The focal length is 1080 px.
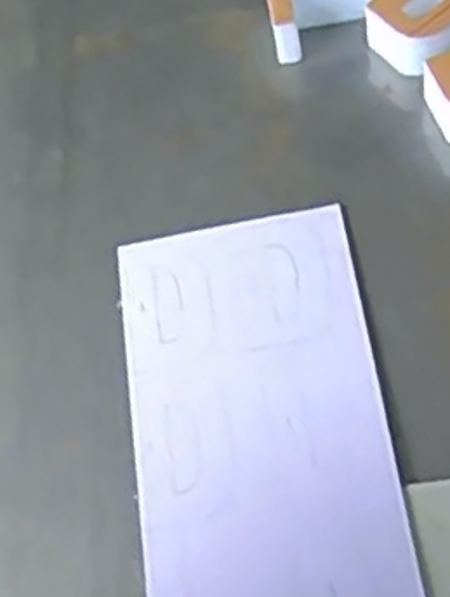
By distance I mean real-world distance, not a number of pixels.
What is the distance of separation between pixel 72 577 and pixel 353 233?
25.2 centimetres

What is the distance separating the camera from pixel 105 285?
0.672 m

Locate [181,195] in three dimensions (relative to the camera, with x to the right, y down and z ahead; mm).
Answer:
(-27, -66, 690)

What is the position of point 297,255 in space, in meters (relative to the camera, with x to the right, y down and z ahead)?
(0.044, -0.026, 0.659)

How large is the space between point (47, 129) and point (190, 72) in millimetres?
102

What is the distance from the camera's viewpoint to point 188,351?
63.8 centimetres

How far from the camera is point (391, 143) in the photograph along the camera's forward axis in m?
0.705

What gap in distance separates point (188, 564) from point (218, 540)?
19 mm

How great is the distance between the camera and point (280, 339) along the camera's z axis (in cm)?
63.5

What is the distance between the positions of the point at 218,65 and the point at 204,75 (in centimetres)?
1.2

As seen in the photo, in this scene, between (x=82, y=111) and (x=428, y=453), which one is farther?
(x=82, y=111)

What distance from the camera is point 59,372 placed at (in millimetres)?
655

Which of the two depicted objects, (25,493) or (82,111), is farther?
(82,111)

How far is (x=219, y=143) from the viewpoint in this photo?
70.7 centimetres

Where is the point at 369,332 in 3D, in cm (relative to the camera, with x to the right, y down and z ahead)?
(8.5, 2.0, 63.7)

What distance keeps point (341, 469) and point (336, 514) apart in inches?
0.95

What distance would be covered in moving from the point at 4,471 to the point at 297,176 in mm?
245

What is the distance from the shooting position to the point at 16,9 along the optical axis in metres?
0.783

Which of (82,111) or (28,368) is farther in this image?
(82,111)

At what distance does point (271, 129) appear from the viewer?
70.9 centimetres

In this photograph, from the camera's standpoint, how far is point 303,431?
0.612 m
